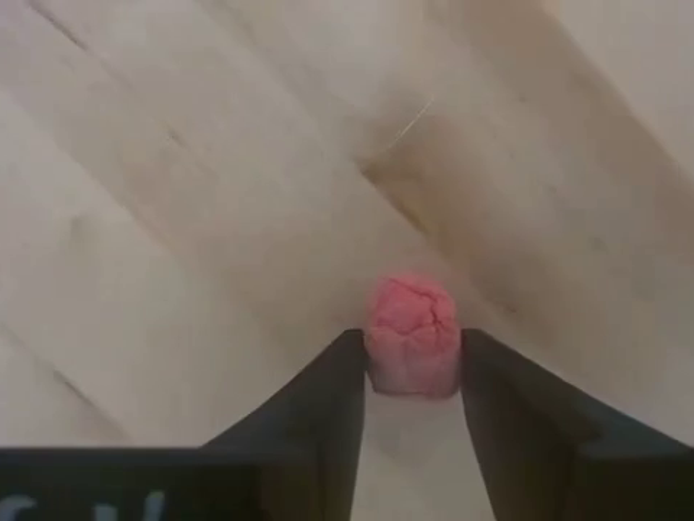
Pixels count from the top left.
Q1. distance camera the pink berry
Don't guess: give "absent" if it isn't shown.
A1. 9.7 centimeters

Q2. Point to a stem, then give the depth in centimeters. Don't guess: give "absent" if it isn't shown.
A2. absent

